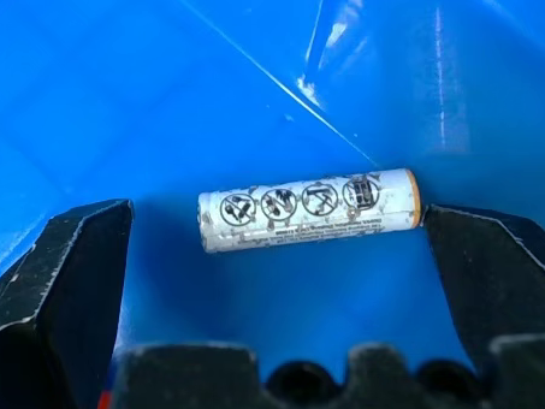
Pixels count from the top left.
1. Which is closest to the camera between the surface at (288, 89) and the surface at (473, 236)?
The surface at (473, 236) is in front.
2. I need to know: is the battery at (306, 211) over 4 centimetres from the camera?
Yep
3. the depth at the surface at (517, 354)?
Approximately 5.4 centimetres.
